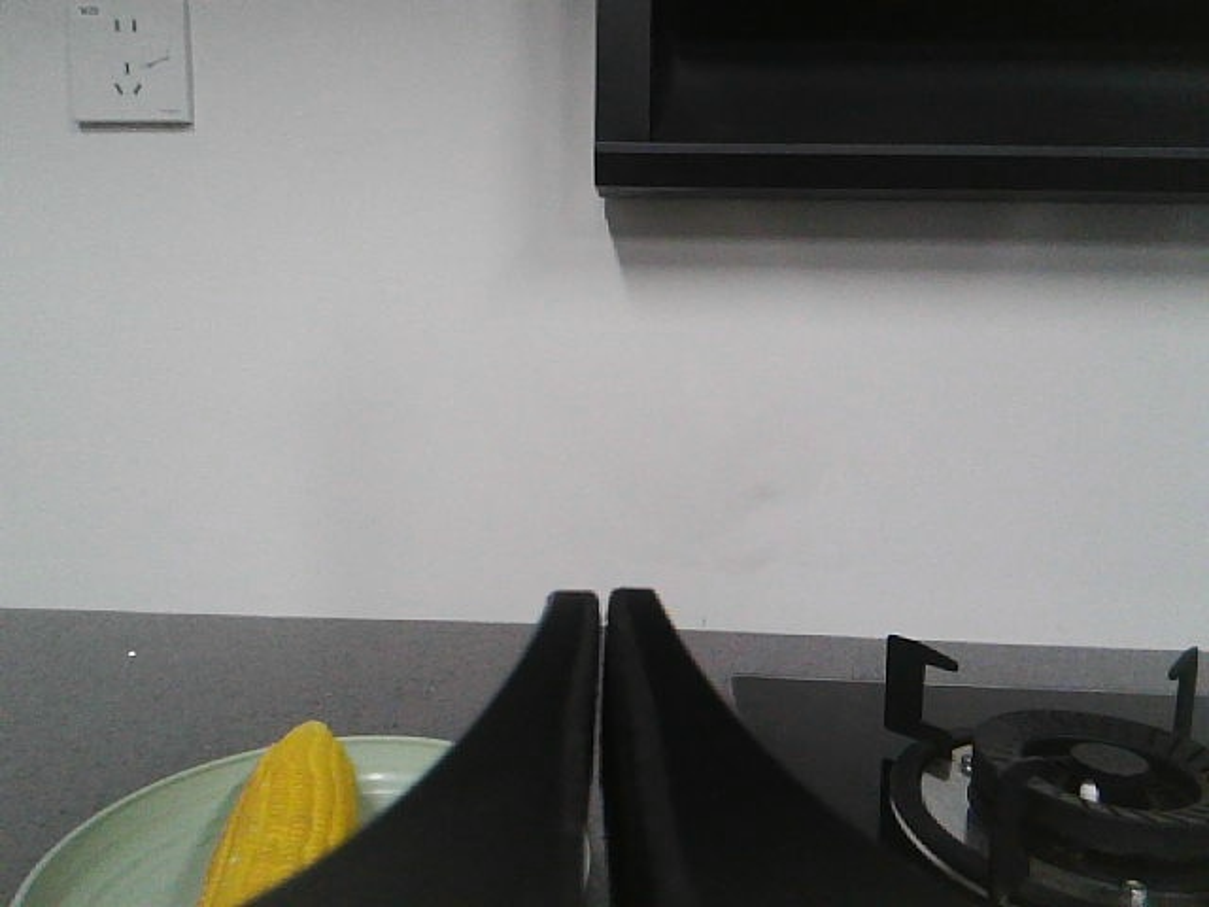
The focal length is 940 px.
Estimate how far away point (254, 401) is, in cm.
72.8
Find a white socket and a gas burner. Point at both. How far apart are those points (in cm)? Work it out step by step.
White socket: at (131, 63), depth ~ 68.3 cm
Gas burner: at (1077, 775), depth ~ 41.7 cm
Difference in the image plane ~ 69.0 cm
Depth difference = 68.3 - 41.7 = 26.6 cm
Straight-line distance = sqrt(difference in the image plane**2 + depth difference**2) = sqrt(69.0**2 + 26.6**2) = 73.9 cm
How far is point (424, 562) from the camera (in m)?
0.741
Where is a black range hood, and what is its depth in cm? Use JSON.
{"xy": [907, 97], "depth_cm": 64.9}
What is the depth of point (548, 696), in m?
0.089
